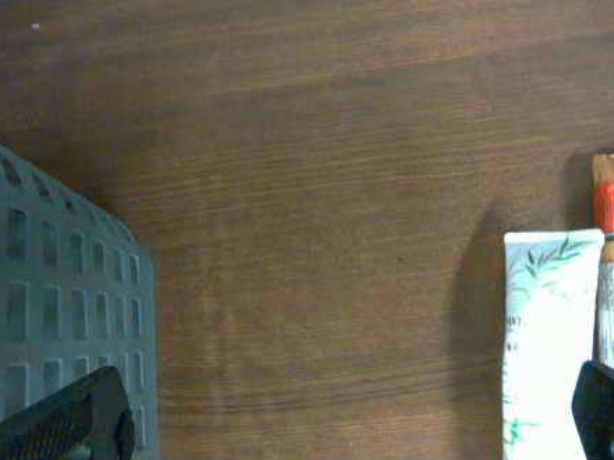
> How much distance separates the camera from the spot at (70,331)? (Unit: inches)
10.3 inches
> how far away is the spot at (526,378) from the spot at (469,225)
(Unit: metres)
0.123 metres
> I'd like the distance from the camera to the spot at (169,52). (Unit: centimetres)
44.0 centimetres
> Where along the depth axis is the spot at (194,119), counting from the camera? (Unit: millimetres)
419 millimetres
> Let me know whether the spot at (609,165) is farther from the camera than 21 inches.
Nope
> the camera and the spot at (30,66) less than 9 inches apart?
Nope
